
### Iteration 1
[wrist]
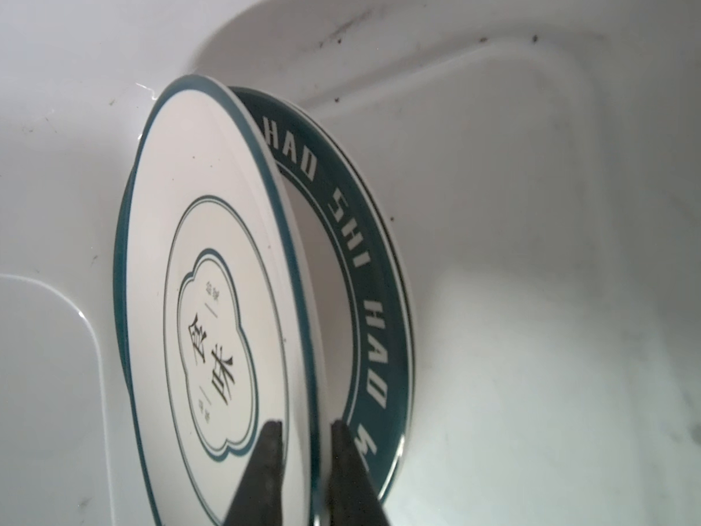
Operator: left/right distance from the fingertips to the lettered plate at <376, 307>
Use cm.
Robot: Roughly 2.3 centimetres right.

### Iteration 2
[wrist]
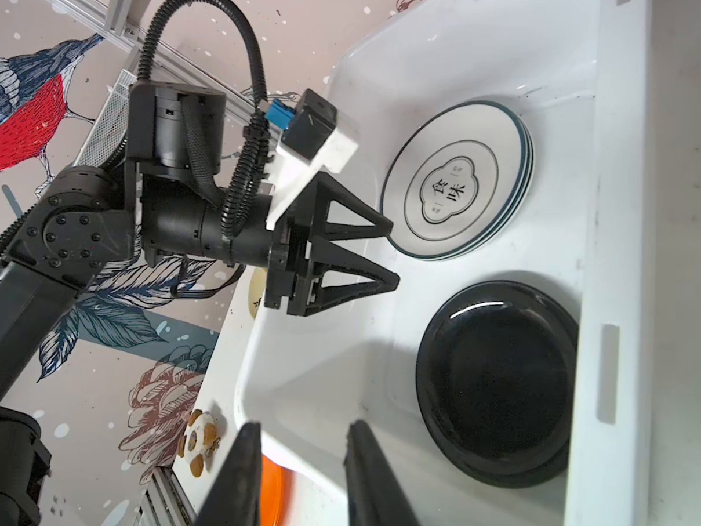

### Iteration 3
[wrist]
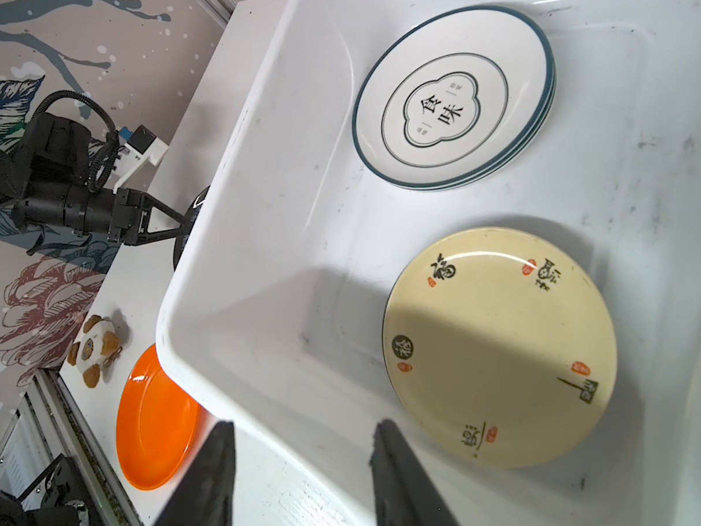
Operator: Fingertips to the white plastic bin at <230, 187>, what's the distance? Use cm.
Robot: That's about 25.0 centimetres.
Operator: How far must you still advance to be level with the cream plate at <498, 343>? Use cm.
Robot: That'd be 14.7 centimetres.

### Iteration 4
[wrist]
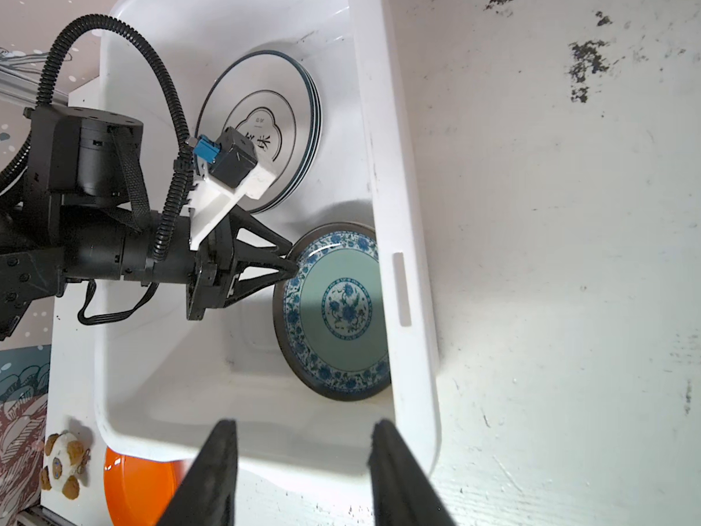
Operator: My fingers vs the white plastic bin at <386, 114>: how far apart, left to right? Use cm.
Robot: Estimate: 5.3 centimetres right.
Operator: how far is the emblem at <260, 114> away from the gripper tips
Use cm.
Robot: About 40.3 centimetres from the emblem at <260, 114>.
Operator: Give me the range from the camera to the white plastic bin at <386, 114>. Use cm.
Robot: The white plastic bin at <386, 114> sits about 23.3 centimetres away.
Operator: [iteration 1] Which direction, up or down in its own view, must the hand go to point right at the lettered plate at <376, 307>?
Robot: Up from the camera's view.
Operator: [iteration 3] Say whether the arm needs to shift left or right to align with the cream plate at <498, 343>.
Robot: Should be right.
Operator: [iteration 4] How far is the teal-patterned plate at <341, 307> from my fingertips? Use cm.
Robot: 28.5 centimetres from the fingertips.
